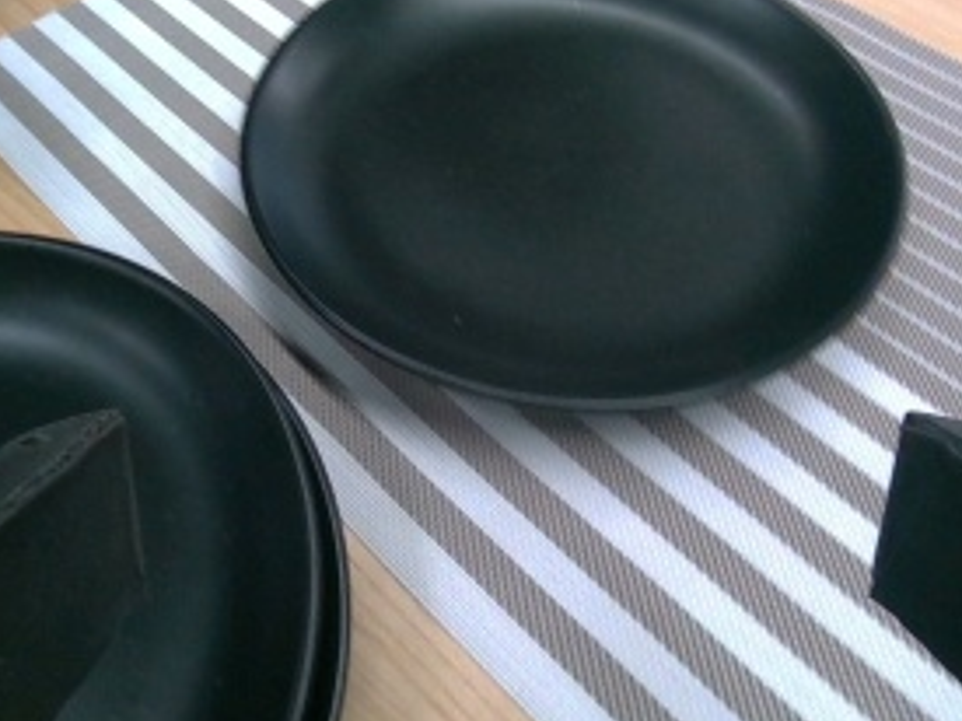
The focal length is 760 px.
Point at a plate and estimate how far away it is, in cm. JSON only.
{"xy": [575, 176], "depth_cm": 26.2}
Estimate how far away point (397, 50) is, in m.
0.290
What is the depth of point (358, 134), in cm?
27.1
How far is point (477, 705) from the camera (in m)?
0.188
